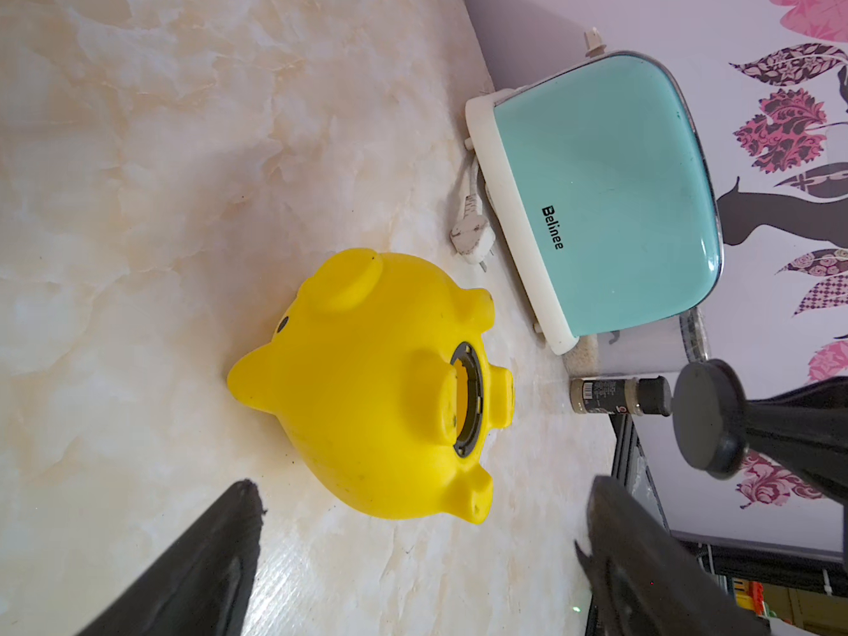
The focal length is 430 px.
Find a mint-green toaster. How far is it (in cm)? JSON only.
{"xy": [611, 194], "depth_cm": 40.7}
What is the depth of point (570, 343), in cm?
48.2
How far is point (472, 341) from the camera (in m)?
0.203
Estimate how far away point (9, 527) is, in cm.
13.8
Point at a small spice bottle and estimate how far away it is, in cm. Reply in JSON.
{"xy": [618, 395], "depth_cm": 50.9}
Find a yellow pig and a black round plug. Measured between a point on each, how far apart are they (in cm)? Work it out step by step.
Yellow pig: at (372, 385), depth ≈ 16.4 cm
Black round plug: at (707, 419), depth ≈ 15.0 cm
Difference in the image plane ≈ 11.9 cm
Depth difference = 16.4 − 15.0 = 1.4 cm
Distance = √(difference in the image plane² + depth difference²) = √(11.9² + 1.4²) = 12.0 cm
